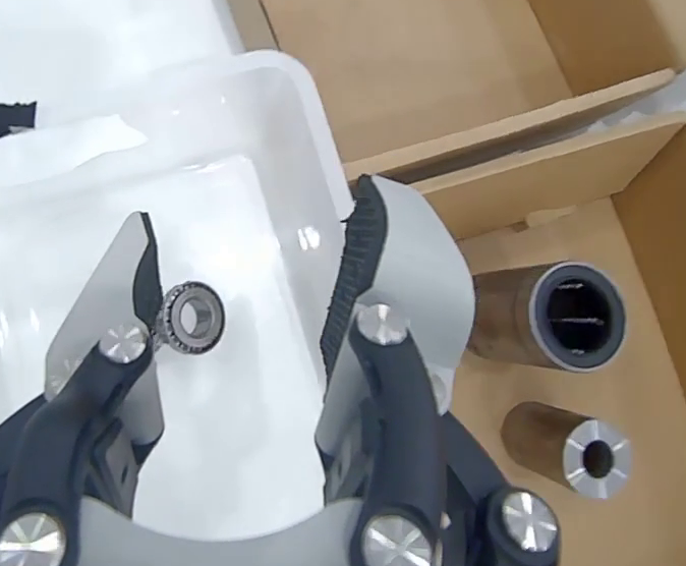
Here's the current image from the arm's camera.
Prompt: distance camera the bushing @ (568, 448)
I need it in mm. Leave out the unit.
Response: 265

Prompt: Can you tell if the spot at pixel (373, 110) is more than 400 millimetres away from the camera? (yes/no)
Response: no

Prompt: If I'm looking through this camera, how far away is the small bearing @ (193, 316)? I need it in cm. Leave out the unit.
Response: 26.4

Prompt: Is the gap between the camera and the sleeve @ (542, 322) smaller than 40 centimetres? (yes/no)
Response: yes

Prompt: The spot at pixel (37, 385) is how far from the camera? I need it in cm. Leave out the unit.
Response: 24.8

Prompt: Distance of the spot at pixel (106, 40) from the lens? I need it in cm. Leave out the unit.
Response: 26.6

